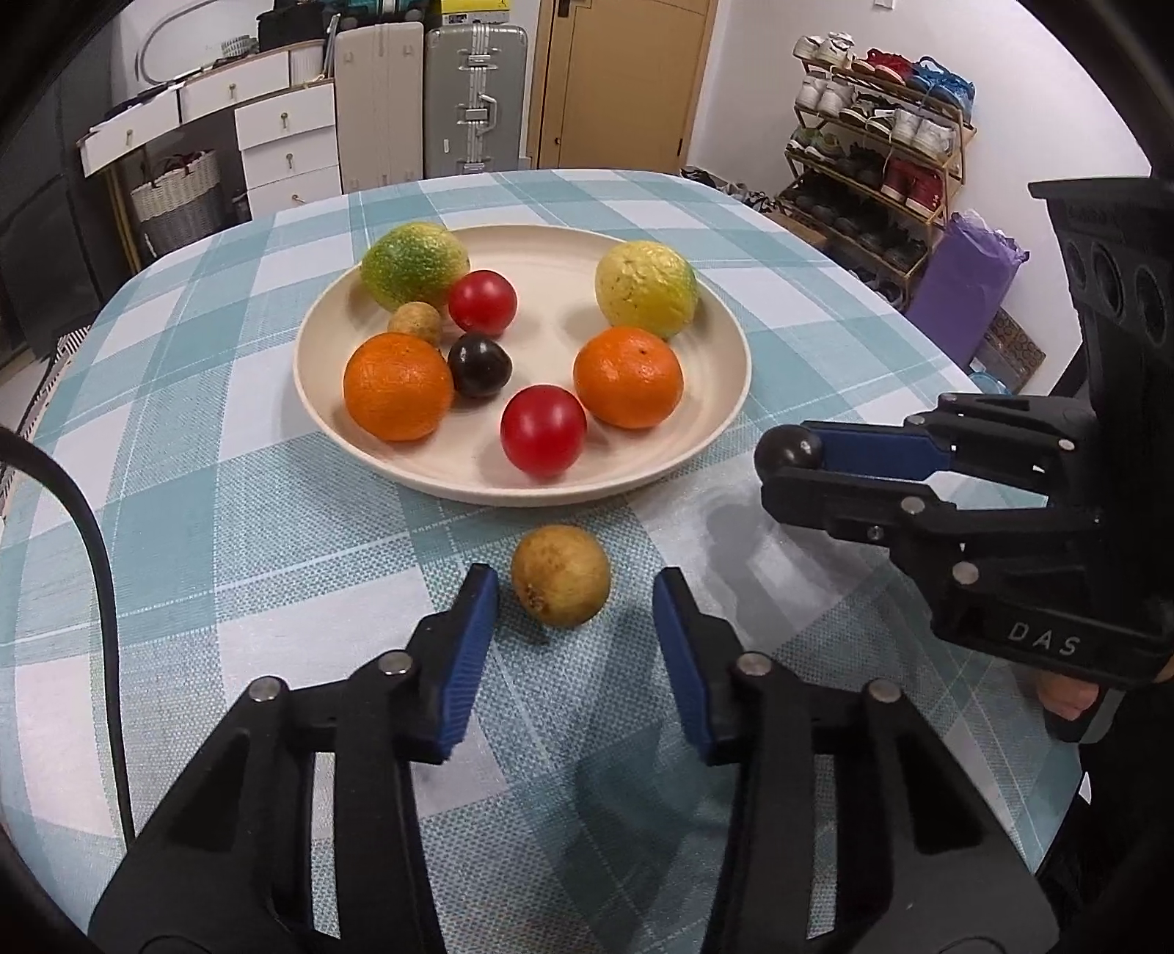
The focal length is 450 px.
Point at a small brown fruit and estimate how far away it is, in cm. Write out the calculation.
Pixel: (562, 584)
Edges: (560, 525), (560, 629)
Size in pixels = 629 - 525 = 104 px
Actual size ≈ 3.4 cm
Distance = focal length * actual size / size in pixels = 450 * 3.4 / 104 = 14.7 cm
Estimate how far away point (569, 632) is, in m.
0.154
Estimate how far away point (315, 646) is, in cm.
13.6
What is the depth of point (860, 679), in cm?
14.4
